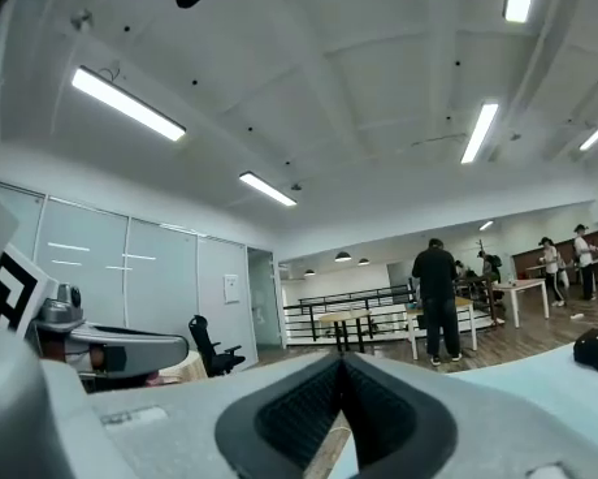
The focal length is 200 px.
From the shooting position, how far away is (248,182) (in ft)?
8.909

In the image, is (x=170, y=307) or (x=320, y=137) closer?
(x=170, y=307)

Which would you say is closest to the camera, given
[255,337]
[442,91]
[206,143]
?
[442,91]

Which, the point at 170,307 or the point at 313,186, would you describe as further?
the point at 313,186

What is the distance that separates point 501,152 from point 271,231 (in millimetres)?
5509

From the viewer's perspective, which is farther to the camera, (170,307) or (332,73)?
(170,307)

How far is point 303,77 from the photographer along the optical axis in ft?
6.867

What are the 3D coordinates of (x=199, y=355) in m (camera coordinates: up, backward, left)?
(-1.098, -1.708, 1.020)

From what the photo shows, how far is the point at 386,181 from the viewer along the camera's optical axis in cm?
390.3

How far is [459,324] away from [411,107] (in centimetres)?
389.5

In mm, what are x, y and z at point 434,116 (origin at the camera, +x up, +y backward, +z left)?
(2022, -2355, -2019)

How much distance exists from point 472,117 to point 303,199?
3877mm

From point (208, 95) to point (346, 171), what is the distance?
9.177 feet

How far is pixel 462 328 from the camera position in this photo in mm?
2561

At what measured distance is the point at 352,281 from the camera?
5.688 m

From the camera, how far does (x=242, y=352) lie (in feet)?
10.561

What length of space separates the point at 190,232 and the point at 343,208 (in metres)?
3.022

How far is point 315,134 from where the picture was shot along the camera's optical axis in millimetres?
2992

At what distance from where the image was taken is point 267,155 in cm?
338.4

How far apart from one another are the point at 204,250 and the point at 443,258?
356.9 centimetres

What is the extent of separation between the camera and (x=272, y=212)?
16.636 ft

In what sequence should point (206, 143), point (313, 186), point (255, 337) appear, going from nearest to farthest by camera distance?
point (206, 143), point (255, 337), point (313, 186)

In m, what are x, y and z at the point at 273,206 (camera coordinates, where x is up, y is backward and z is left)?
(0.822, -4.951, 0.638)
